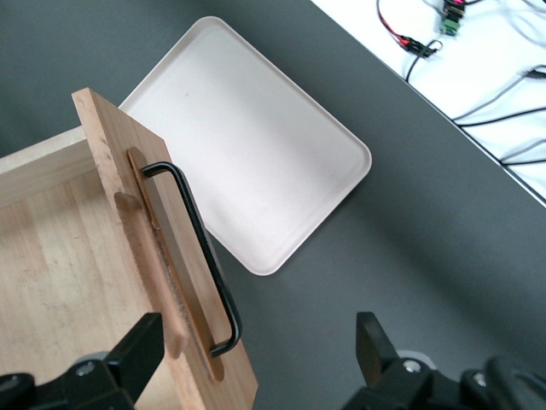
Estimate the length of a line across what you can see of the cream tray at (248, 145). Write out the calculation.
Real size ≈ 38.4 cm
Edge pixels: (156, 65), (322, 221)
Size in pixels = sqrt((322 - 156)^2 + (221 - 65)^2) = 228 px
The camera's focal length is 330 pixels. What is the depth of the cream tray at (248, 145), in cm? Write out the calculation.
Depth = focal length * real size / size in pixels = 330 * 38.4 / 228 = 55.6 cm
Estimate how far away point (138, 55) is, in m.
0.569
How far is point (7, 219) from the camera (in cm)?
34.4
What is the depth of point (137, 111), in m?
0.563
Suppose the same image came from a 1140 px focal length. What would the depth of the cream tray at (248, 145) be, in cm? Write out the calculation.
Depth = focal length * real size / size in pixels = 1140 * 38.4 / 228 = 192.0 cm
